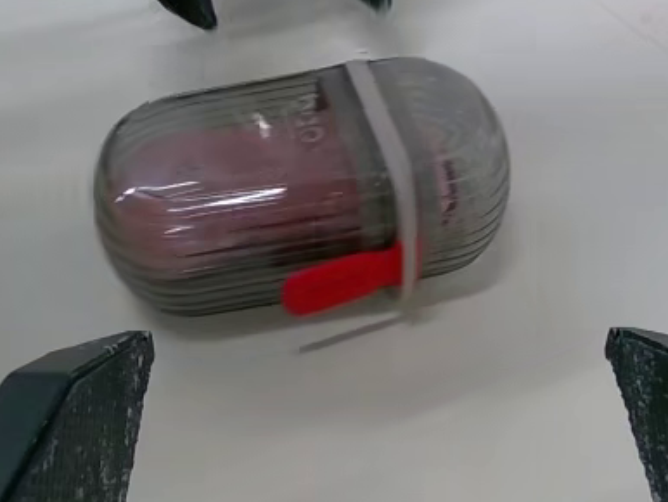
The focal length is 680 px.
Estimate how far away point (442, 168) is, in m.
0.17
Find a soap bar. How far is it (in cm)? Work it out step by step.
Location: (236, 189)
Endpoints: (98, 221), (505, 150)
Size in pixels = √((505 - 98)² + (221 - 150)²) = 413 px
True size ≈ 11.1 cm
Distance from the camera = focal length × true size / size in pixels = 680 × 11.1 / 413 = 18.3 cm
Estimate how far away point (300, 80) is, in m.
0.20
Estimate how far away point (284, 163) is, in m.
0.18
